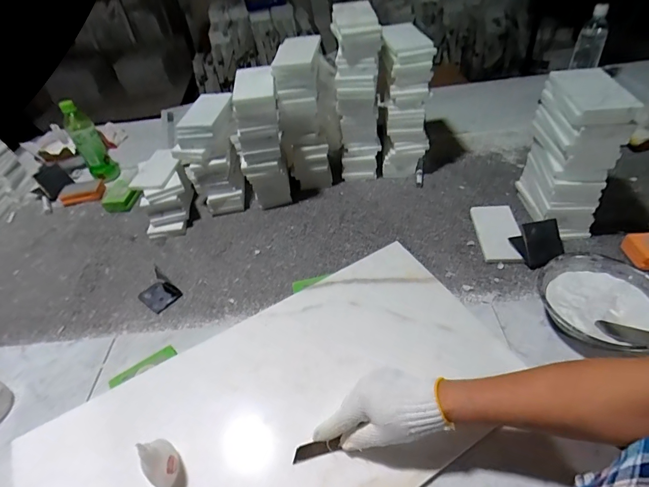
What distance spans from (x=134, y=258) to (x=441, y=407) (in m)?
0.680

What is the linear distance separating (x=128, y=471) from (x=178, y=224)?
509 millimetres

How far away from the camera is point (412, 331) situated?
55.0cm

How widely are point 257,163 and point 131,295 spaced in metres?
0.356

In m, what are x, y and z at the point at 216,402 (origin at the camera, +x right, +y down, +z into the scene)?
(-0.141, 0.208, 0.500)

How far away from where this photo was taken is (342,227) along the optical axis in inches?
31.27

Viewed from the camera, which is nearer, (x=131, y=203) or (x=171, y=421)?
(x=171, y=421)

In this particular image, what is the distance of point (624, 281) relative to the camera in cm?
57.5

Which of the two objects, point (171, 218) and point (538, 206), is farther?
point (171, 218)

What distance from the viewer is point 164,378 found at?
52.8cm

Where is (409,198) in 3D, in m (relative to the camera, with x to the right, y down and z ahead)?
(0.190, -0.099, 0.852)

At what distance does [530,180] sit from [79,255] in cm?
95.9

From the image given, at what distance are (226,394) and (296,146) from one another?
1.798 ft

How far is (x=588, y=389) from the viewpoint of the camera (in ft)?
1.131

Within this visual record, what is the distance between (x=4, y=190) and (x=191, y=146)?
621mm

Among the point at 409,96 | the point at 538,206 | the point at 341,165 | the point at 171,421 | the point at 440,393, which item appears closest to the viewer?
the point at 440,393

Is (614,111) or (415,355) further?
(614,111)

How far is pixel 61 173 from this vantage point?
1093mm

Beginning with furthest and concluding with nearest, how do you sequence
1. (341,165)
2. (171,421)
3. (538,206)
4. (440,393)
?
(341,165) → (538,206) → (171,421) → (440,393)

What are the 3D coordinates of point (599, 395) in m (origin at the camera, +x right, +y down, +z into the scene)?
(0.245, 0.135, 0.340)

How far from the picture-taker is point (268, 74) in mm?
746

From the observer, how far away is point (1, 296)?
0.765 m

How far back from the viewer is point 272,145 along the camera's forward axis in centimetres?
78.2
